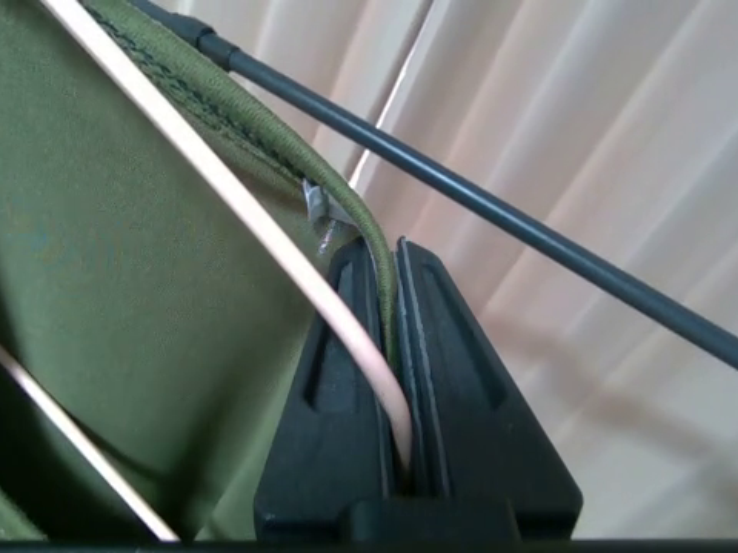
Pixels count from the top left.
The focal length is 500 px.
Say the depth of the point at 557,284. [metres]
0.680
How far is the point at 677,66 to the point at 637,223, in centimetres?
17.4
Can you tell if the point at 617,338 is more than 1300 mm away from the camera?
No.
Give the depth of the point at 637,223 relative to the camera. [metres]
0.609
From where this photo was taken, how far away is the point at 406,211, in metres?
0.706
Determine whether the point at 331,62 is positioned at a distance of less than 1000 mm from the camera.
Yes.
